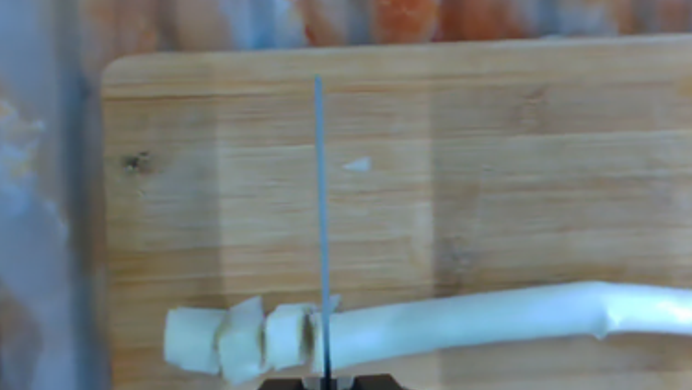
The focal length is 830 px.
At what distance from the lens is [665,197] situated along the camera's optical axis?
343mm

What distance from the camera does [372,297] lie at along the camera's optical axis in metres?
0.34

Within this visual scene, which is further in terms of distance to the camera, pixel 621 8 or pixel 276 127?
pixel 621 8

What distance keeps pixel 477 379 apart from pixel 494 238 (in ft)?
0.19

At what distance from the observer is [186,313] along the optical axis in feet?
1.06

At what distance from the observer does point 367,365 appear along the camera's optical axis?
1.109ft

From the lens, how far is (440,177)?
0.34 meters

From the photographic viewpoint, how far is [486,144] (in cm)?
33.7

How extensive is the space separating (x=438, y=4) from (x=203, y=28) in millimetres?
100

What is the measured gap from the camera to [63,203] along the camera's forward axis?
0.35m

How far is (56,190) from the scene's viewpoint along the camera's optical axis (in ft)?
1.14

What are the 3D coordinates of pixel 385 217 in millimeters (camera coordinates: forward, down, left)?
(337, 9, -16)

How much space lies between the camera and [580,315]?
0.33 metres

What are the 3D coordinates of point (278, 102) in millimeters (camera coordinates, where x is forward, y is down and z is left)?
(332, -37, 27)

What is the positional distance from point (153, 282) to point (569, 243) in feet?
0.56

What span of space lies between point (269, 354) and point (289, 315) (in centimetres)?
1.7

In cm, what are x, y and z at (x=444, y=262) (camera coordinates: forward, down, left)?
(34.0, 2.7, -4.0)

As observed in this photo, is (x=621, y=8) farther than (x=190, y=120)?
Yes

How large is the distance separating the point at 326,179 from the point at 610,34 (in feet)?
0.45

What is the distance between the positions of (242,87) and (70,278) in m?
0.11
